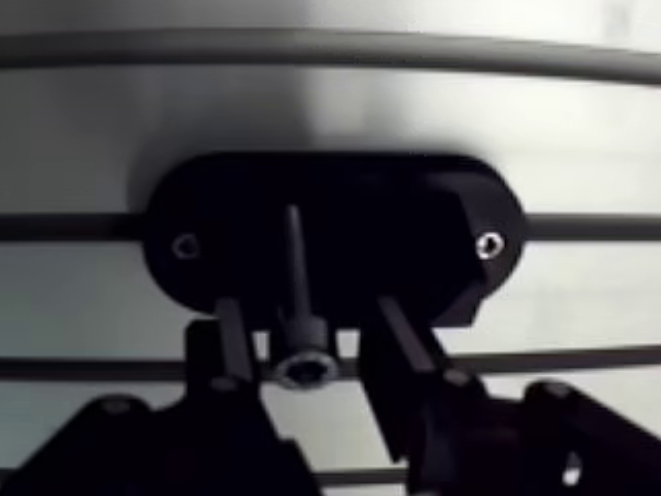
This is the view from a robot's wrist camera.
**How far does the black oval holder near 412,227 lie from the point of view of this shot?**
Roughly 0.202 m.

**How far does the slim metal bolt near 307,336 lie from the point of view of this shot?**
Roughly 0.171 m.

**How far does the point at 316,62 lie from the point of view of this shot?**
Roughly 0.193 m.

